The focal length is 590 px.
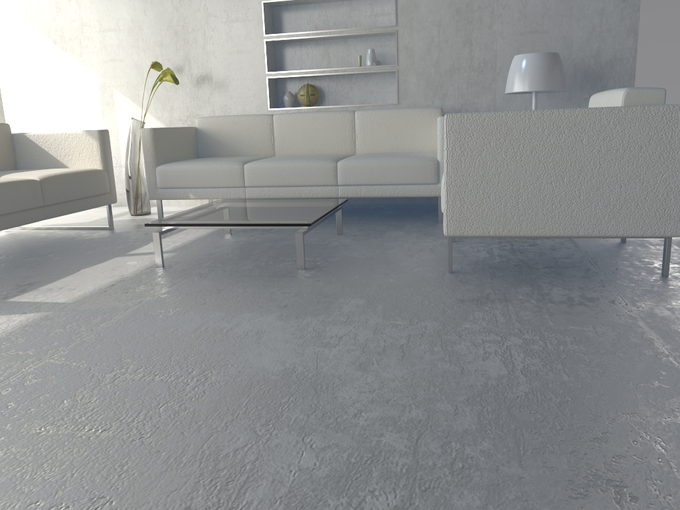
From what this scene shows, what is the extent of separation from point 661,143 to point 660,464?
51.3 inches

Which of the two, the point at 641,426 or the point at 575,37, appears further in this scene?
the point at 575,37

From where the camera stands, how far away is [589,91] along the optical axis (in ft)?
12.4

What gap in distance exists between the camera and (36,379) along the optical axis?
1.42 m

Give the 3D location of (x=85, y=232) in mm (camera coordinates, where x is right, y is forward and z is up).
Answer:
(-1507, 3485, 132)

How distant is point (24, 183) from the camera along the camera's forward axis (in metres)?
2.83

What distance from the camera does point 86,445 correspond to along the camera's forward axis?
1108 millimetres

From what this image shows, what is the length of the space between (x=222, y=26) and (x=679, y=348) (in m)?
3.69

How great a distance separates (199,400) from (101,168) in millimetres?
2600

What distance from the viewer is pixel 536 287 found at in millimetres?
2023

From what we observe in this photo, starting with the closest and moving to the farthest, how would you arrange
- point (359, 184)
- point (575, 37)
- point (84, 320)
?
1. point (84, 320)
2. point (359, 184)
3. point (575, 37)

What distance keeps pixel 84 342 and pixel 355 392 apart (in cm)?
84

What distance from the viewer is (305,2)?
4182mm

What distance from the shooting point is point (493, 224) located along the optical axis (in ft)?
6.91

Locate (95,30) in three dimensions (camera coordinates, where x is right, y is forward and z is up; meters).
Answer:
(-1.81, 4.38, 1.67)

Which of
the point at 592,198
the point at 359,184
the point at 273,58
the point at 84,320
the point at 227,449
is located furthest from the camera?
the point at 273,58

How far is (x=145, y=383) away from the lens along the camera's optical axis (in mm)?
1373

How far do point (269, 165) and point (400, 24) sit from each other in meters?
1.38

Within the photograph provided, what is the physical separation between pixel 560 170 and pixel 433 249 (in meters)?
0.78

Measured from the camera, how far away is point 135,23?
169 inches

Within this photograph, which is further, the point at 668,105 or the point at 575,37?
the point at 575,37

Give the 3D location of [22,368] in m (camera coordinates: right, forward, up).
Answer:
(-0.80, 1.49, -0.29)

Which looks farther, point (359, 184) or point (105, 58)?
point (105, 58)
